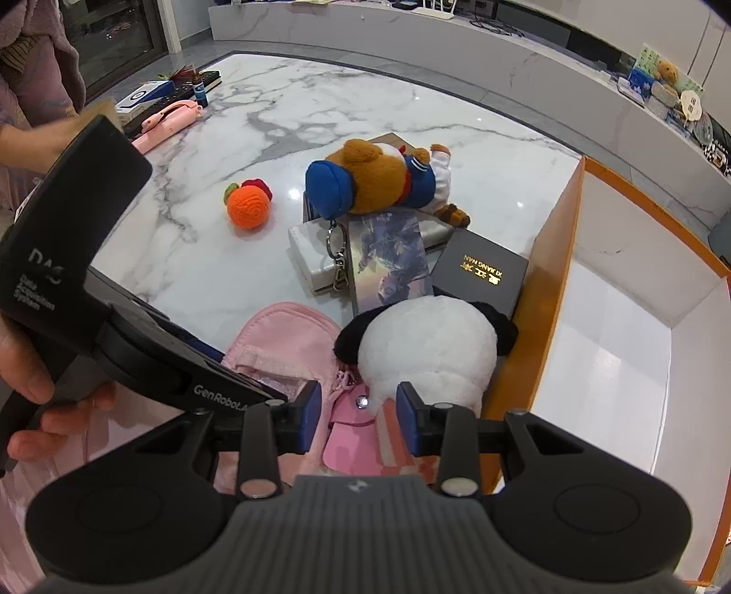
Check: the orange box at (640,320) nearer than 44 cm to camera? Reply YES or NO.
YES
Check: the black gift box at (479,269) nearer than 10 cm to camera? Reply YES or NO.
NO
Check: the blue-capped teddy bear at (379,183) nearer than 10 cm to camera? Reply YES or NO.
NO
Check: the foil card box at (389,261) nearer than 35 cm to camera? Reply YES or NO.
YES
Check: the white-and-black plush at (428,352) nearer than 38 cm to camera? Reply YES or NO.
YES
